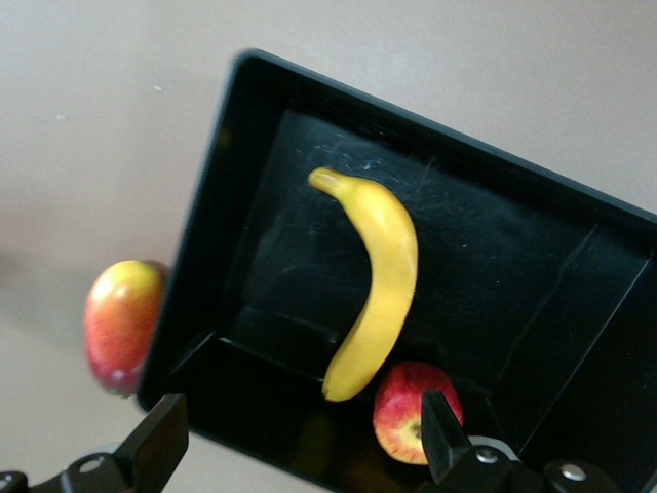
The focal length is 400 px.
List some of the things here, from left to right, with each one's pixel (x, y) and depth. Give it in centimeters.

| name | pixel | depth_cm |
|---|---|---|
| red apple | [122, 305] | 31.2 |
| yellow banana | [386, 229] | 28.1 |
| red apple | [396, 416] | 29.1 |
| black plastic tray | [537, 288] | 31.5 |

